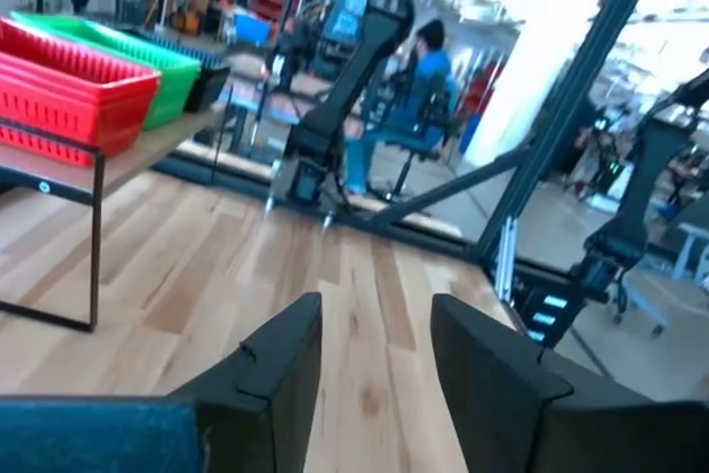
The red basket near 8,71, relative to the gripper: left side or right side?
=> Left
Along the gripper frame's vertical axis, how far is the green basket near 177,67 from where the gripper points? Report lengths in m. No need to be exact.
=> Up 0.07 metres
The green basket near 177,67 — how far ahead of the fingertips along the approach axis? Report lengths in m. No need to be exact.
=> 0.39 metres
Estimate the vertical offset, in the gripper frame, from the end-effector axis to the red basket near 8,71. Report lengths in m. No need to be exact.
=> Up 0.07 metres
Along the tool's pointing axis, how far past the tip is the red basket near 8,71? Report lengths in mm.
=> 214 millimetres
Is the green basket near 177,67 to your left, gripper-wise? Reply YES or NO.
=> YES
